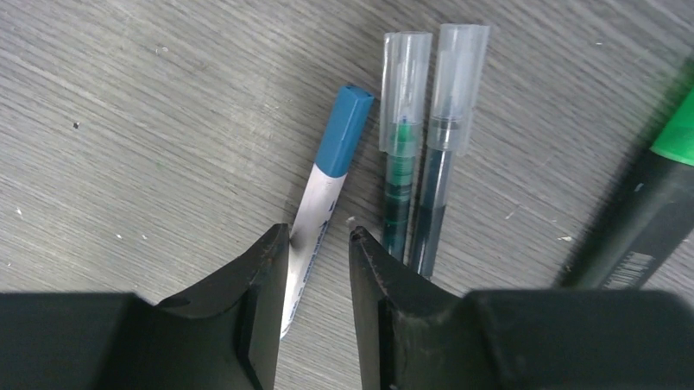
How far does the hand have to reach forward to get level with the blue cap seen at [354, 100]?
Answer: 1.8 centimetres
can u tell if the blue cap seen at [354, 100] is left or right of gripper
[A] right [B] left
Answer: A
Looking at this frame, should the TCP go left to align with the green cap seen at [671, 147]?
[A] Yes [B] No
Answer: B
